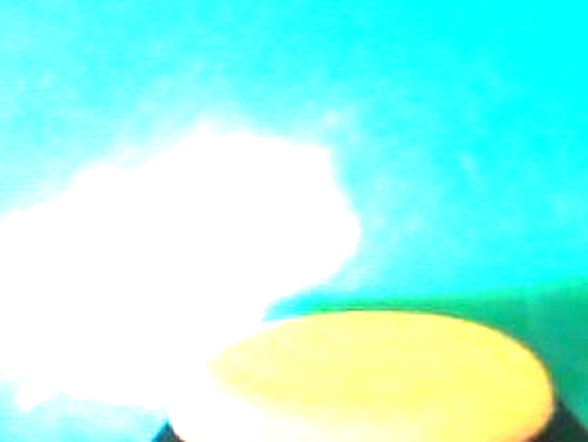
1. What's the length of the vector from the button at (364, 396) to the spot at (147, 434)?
Best guess: 5.2 cm.
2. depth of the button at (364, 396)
Estimated at 9.4 cm.
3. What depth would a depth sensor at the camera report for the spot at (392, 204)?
It's 13.4 cm away.
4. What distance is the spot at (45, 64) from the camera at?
It's about 13.7 cm away.
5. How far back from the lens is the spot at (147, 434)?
The camera is 13.8 cm from the spot at (147, 434).
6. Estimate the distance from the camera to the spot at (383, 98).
The spot at (383, 98) sits about 13.3 cm away.
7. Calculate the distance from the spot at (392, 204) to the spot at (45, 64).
Roughly 4.8 cm in a straight line.
